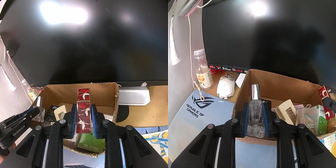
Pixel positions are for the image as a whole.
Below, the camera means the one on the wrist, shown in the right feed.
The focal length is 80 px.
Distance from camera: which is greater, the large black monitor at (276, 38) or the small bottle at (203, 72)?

the small bottle

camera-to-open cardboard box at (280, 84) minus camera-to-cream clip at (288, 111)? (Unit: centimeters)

around 6 centimeters

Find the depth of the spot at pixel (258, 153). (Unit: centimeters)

around 14 centimeters

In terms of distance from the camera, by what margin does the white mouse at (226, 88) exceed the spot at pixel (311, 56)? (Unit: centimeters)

around 11 centimeters

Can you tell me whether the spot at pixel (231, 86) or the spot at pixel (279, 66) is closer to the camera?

the spot at pixel (279, 66)

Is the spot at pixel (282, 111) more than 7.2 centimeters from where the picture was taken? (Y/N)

Y

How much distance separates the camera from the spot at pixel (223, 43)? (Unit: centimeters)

around 16 centimeters

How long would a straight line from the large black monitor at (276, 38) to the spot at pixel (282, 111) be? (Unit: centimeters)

around 15 centimeters

